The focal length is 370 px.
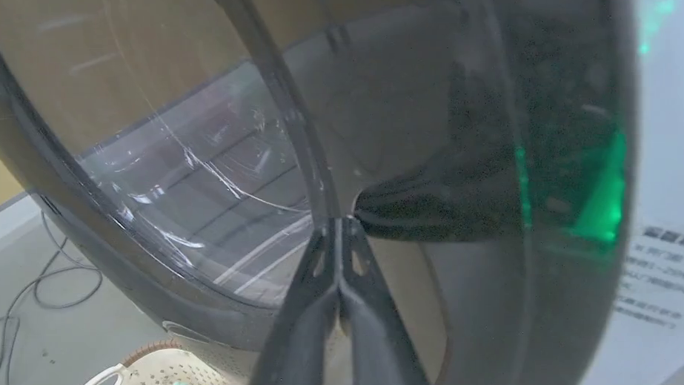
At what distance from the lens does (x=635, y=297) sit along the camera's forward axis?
0.14 meters

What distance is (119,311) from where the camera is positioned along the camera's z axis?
68.9 centimetres

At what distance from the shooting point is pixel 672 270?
0.411 feet

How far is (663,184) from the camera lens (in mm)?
110

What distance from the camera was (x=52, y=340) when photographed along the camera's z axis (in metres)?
0.65

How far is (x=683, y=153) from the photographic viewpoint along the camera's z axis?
10.3 centimetres

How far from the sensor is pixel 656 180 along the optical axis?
4.35 inches

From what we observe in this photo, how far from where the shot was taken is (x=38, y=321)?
26.90 inches

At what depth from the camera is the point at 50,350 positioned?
0.63 metres
